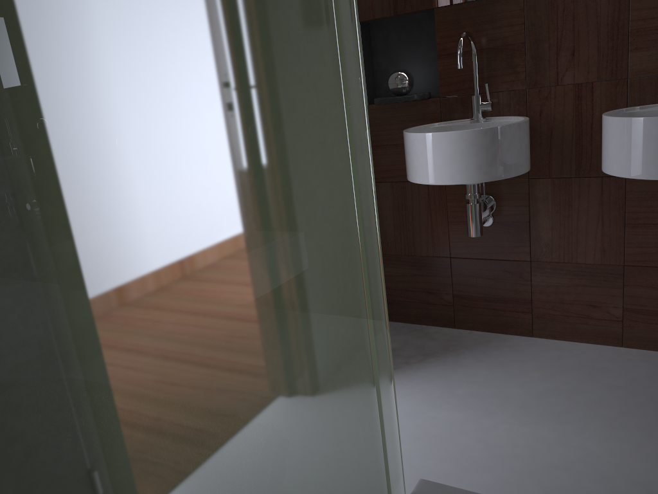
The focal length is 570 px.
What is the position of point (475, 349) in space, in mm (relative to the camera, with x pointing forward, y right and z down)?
(2216, 568, 399)

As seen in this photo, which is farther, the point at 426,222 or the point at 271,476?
the point at 426,222

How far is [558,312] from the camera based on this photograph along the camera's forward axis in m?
2.17

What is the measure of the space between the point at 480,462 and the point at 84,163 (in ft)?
4.88

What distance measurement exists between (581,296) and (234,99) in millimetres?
1932

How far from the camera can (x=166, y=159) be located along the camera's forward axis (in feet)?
1.41

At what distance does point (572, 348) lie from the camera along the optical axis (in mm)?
2132

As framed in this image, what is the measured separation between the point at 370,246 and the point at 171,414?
36 centimetres

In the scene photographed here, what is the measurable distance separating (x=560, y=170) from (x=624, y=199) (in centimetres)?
23

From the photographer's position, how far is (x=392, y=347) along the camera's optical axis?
7.60ft

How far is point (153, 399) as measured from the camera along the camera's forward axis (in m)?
0.43

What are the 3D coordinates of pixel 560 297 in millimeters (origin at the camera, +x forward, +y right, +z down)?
(2150, 872, 190)

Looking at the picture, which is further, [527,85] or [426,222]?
[426,222]

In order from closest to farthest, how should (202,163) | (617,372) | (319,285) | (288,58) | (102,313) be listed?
1. (102,313)
2. (202,163)
3. (288,58)
4. (319,285)
5. (617,372)

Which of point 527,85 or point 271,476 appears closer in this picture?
point 271,476

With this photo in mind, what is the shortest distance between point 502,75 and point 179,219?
6.02 feet

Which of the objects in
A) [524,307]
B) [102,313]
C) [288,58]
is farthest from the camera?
[524,307]

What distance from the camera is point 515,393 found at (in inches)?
74.3

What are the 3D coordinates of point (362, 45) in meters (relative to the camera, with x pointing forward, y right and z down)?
(2.26, 0.13, -0.80)

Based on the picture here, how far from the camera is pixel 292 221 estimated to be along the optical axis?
0.58 meters

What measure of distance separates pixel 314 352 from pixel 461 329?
6.17 ft

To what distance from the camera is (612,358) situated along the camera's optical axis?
203cm

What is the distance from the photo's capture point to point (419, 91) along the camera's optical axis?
2.31m
